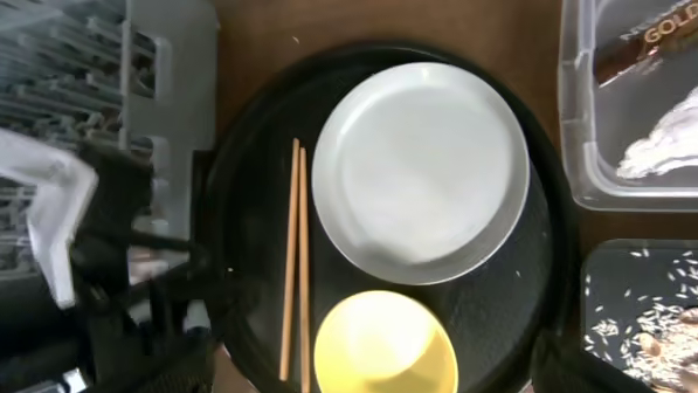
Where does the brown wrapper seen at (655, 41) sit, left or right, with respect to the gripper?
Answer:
right
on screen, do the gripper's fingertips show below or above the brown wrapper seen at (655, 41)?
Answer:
below
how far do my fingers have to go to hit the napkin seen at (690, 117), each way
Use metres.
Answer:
0.206 right / 0.024 up / 0.176 forward
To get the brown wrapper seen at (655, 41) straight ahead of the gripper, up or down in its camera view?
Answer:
up
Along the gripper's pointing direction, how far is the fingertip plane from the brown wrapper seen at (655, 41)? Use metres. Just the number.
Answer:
0.199
